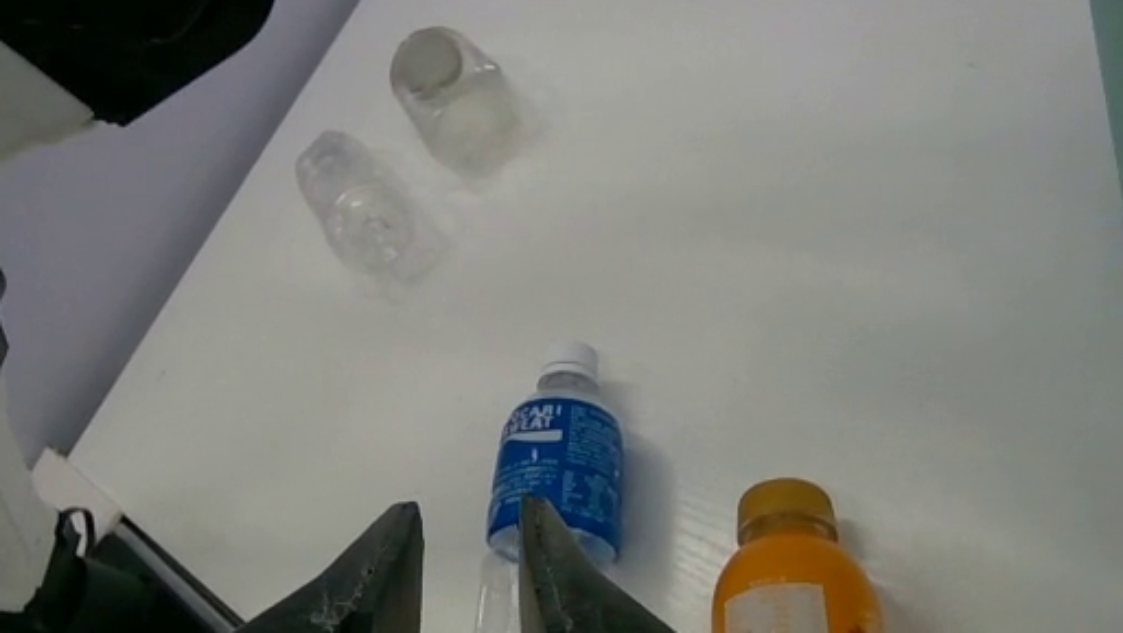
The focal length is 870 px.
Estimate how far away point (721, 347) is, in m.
0.445
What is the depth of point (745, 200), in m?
0.478
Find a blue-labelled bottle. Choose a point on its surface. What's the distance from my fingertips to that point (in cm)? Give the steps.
Where the fingertips would meet: pixel (470, 510), depth ≈ 14.9 cm
Blue-labelled bottle: pixel (563, 441), depth ≈ 40.7 cm
Ahead = object depth - fingertip depth = 40.7 - 14.9 = 25.8 cm
Right of the fingertips ≈ 3.4 cm
Down from the fingertips ≈ 0.1 cm
Straight-line distance = √(ahead² + right² + down²) = √(25.8² + 3.4² + 0.1²) = 26.0 cm
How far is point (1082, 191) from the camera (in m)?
0.373
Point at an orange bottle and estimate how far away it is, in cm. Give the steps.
Position in the image: (795, 605)
Edges: (721, 574), (863, 574)
Size in pixels = 863 - 721 = 142 px
Physical size ≈ 5.1 cm
Depth = focal length · physical size / size in pixels = 870 · 5.1 / 142 = 31.2 cm
